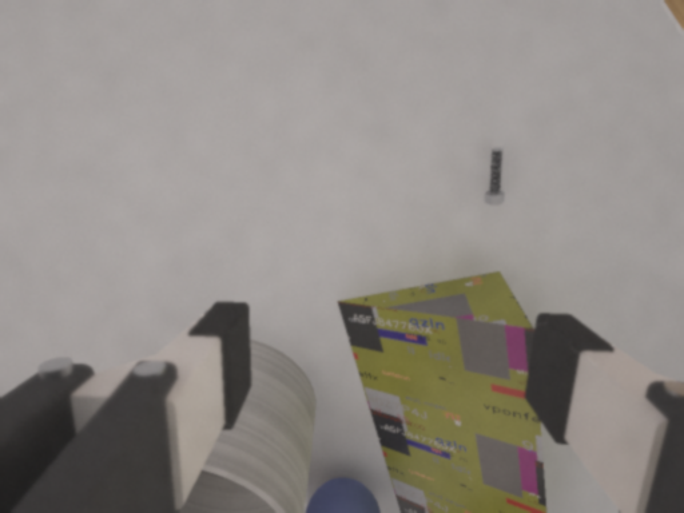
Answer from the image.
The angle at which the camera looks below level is 64 deg.
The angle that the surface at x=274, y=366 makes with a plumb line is 2 deg.
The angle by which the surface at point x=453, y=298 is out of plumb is 0 deg.
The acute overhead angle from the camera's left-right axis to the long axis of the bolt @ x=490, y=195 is 84 deg.
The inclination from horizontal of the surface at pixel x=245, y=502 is 89 deg.
